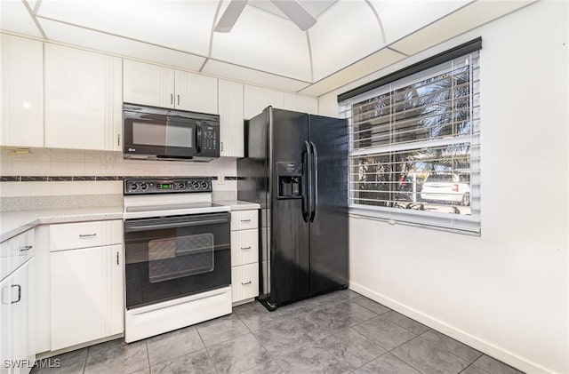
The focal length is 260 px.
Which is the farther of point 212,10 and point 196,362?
point 212,10

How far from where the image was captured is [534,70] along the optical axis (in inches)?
60.6

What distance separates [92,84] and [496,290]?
3294mm

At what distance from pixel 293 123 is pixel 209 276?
1553 mm

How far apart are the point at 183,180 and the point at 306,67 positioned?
1.68m

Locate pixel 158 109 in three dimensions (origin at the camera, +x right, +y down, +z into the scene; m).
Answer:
(-1.05, -0.65, 2.15)

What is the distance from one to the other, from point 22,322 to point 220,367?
114 cm

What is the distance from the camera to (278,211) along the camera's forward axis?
234 cm

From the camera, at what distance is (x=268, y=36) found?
235cm

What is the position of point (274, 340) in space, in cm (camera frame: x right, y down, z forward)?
(-8, 113, 190)

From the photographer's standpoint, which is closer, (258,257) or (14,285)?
(14,285)

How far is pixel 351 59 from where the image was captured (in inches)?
89.8

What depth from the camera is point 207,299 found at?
2156 mm

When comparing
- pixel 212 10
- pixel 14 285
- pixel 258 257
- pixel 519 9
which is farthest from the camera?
pixel 258 257

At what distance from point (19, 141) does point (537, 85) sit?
339cm

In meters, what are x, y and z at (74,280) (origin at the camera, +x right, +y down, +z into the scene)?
(-1.41, 0.63, 1.73)

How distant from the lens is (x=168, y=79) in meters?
2.33

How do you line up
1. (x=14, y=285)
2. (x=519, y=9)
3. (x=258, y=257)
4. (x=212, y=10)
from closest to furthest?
(x=14, y=285) → (x=519, y=9) → (x=212, y=10) → (x=258, y=257)

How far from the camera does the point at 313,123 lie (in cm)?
254

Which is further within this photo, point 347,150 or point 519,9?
point 347,150

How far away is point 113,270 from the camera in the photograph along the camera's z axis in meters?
1.85

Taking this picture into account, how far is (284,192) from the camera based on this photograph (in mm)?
2414

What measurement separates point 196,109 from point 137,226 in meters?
1.21
